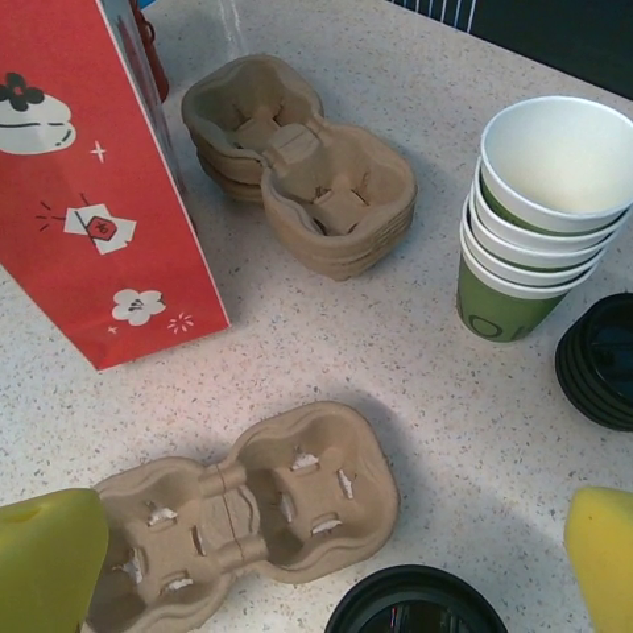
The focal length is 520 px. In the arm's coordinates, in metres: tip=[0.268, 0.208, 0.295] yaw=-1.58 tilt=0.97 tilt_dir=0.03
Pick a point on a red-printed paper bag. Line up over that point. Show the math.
Red-printed paper bag: pixel (36, 125)
Where the gripper would land: (356, 585)
Offset right in the image ≈ -0.140 m
Offset up in the image ≈ 0.182 m
Image right, in the arm's axes = (cos(yaw), sin(yaw)) = (cos(-1.58), sin(-1.58)) = (-0.009, -1.000)
Image up, in the arm's axes = (-sin(yaw), cos(yaw)) = (1.000, -0.009)
Move = offset right × image right + offset up × image up = -0.140 × (-0.009, -1.000) + 0.182 × (1.000, -0.009) = (0.183, 0.138) m
Target = tip + move = (0.268, 0.208) + (0.183, 0.138) = (0.451, 0.346) m
Distance to move = √(0.183² + 0.138²) = 0.229 m
Lined up already (within 0.02 m)? 0.229 ≥ 0.02, so no
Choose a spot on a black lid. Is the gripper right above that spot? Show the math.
Black lid: pixel (408, 599)
Where the gripper would land: (356, 585)
Offset right in the image ≈ 0.025 m
Offset up in the image ≈ -0.011 m
Image right, in the arm's axes = (cos(yaw), sin(yaw)) = (cos(-1.58), sin(-1.58)) = (-0.009, -1.000)
Image up, in the arm's axes = (-sin(yaw), cos(yaw)) = (1.000, -0.009)
Move = offset right × image right + offset up × image up = 0.025 × (-0.009, -1.000) + (-0.011) × (1.000, -0.009) = (-0.011, -0.025) m
Target = tip + move = (0.268, 0.208) + (-0.011, -0.025) = (0.257, 0.183) m
Distance to move = √((-0.011)² + (-0.025)²) = 0.027 m
Lined up (within 0.02 m)? 0.027 ≥ 0.02, so no
